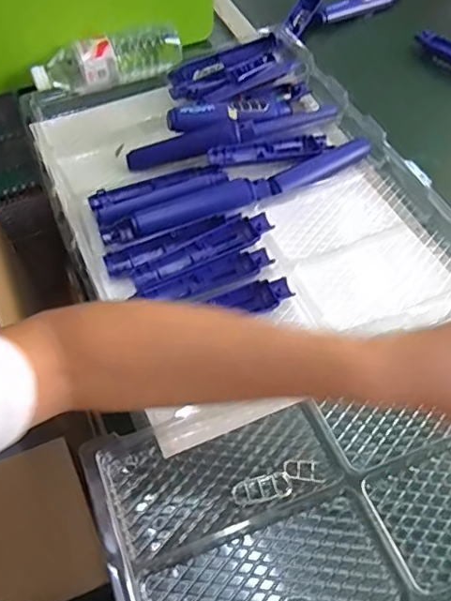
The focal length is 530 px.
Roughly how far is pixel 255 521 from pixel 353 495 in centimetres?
8.9

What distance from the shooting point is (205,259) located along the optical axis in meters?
0.604

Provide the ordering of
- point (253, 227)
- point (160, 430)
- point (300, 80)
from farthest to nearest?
1. point (300, 80)
2. point (253, 227)
3. point (160, 430)

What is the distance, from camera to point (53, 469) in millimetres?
606

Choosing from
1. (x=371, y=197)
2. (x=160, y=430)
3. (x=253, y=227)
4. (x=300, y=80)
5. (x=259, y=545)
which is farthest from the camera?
(x=300, y=80)

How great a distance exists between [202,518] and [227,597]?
6.6 cm

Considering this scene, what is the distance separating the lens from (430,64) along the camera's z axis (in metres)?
0.894

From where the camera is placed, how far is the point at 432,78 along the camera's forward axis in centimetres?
91.1

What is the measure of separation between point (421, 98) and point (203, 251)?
0.563m

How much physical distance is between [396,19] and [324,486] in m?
1.071

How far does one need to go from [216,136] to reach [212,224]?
0.440 ft

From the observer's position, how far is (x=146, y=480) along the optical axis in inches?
18.23

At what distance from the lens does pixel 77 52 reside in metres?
0.796

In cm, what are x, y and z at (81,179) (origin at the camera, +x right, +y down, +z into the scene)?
(-18.8, -15.5, 69.1)

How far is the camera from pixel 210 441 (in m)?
0.487

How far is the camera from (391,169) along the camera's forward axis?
2.273ft

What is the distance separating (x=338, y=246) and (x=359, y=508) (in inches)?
11.90

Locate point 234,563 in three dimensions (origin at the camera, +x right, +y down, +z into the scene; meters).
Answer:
(0.008, 0.219, 0.420)

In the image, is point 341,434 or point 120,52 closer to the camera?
point 341,434

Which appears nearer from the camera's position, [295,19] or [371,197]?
[371,197]

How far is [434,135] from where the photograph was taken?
37.76 inches

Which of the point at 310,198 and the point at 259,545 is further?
the point at 310,198

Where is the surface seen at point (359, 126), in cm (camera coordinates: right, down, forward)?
(18.1, -23.4, 74.0)
